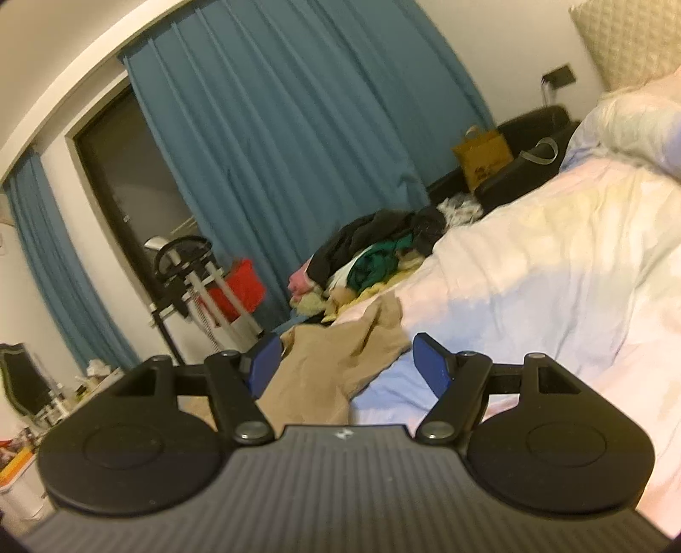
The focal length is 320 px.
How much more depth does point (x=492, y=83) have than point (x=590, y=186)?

Around 0.86 m deeper.

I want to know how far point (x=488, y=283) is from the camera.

The camera is 0.47 m from point (x=488, y=283).

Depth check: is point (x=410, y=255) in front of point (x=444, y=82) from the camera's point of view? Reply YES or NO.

YES

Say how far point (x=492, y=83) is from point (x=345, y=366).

About 1.69 m apart.

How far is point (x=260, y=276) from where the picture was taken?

Approximately 1.56 m.

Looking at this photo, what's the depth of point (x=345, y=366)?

Roughly 0.49 m from the viewpoint.

